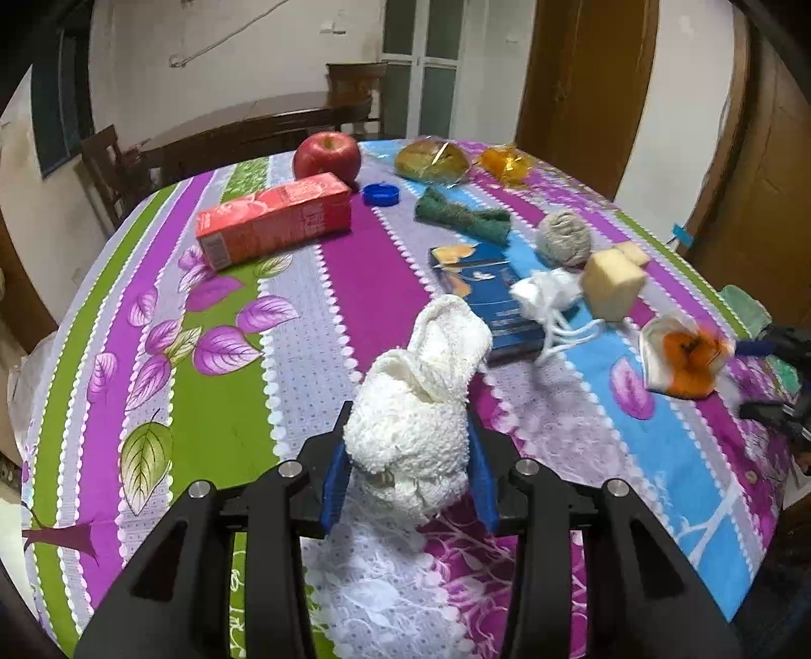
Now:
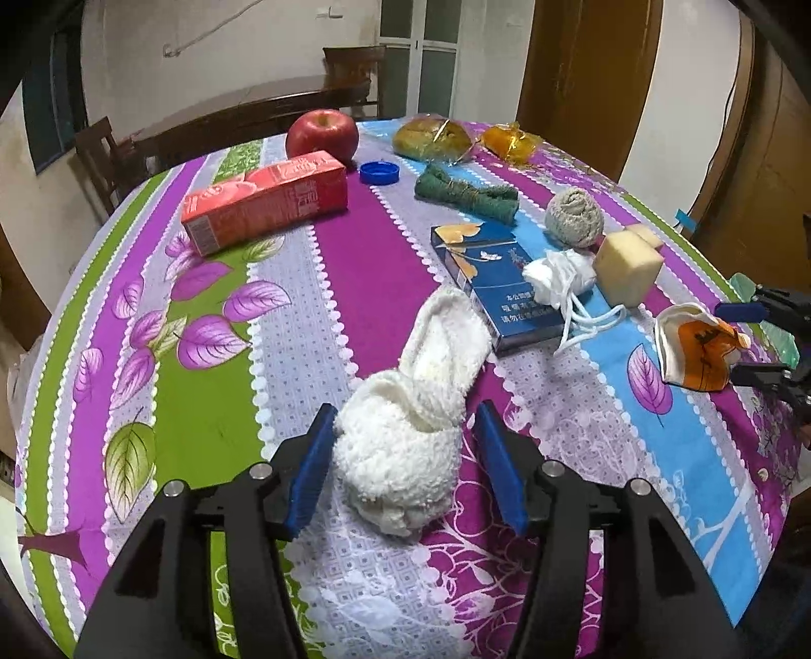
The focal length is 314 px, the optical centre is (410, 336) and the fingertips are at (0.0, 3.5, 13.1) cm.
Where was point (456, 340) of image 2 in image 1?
[455, 339]
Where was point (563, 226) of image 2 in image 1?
[552, 246]
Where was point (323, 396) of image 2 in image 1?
[330, 401]
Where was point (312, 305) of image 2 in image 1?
[320, 320]
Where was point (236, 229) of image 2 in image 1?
[247, 246]
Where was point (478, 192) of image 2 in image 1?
[473, 215]
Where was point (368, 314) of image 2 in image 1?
[371, 327]
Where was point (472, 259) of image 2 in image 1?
[466, 279]
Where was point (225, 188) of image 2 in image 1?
[236, 206]
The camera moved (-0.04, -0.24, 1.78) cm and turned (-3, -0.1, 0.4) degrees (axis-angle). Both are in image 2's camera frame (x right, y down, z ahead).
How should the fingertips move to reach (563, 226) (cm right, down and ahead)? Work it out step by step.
Match in image 1: (552, 246)
Lens distortion: too large to triangulate
Depth by eye ≈ 21.4 cm
Right of the camera ≈ 12.0 cm
Down from the camera ≈ -8.7 cm
From the fingertips = (right, down, depth) - fingertips = (12.0, -8.7, 21.4) - (0.0, 3.5, 13.1) = (12.0, -12.2, 8.3) cm
Would the fingertips close on that exact spot? no
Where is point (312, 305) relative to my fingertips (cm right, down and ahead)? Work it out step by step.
Match in image 1: (320, 320)
Lens distortion: small
Corrected for the turn = (320, 320) rotated by (3, 0.1, -0.4) degrees = (320, 304)
Shift in x = 320 - 312 = 8 px, too small to triangulate
Depth by eye ≈ 17.2 cm
Right of the camera ≈ -5.5 cm
Down from the camera ≈ -1.8 cm
From the fingertips = (right, down, depth) - fingertips = (-5.5, -1.8, 17.2) - (0.0, 3.5, 13.1) = (-5.5, -5.3, 4.1) cm
Would the fingertips close on that exact spot? no
